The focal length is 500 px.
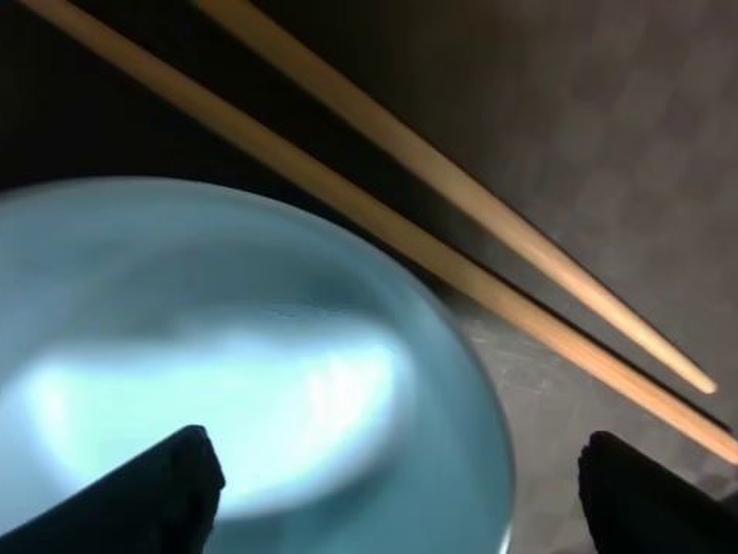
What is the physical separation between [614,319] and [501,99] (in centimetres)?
6.7

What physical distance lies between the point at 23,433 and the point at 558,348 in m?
0.135

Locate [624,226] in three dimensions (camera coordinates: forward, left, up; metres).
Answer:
(0.128, -0.068, 0.013)

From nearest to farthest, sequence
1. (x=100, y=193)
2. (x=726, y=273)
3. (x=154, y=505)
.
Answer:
(x=154, y=505) → (x=100, y=193) → (x=726, y=273)

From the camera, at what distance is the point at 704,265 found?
5.22 inches

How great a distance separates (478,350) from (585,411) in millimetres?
39

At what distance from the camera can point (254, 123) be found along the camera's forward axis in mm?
113

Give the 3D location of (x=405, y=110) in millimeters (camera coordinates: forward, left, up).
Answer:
(117, -9, 39)

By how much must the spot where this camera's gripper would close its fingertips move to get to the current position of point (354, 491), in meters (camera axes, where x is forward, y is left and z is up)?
(0.042, 0.009, -0.025)

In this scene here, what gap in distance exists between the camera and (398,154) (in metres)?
0.117

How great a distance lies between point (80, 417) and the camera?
12.6 cm

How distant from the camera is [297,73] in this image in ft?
0.364

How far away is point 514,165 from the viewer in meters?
0.122

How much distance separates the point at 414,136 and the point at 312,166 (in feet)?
0.081

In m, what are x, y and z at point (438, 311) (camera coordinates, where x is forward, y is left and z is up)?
(0.127, -0.018, -0.009)

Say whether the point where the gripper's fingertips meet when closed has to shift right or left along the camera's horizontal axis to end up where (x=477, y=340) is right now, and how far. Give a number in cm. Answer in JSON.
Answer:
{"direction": "right", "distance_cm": 2.5}

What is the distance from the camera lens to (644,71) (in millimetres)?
118

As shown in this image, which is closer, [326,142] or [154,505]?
[154,505]

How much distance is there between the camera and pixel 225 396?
0.425ft

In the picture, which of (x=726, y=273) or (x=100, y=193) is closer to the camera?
(x=100, y=193)

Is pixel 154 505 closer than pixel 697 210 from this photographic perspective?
Yes

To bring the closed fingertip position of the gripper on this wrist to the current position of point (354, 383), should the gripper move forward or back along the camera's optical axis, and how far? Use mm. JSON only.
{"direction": "forward", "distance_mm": 36}

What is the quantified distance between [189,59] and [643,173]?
0.369 feet

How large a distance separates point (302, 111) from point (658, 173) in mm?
91

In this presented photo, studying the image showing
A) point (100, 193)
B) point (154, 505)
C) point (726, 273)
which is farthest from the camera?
point (726, 273)

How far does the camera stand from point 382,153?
0.119 metres

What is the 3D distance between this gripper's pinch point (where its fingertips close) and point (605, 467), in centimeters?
3.8
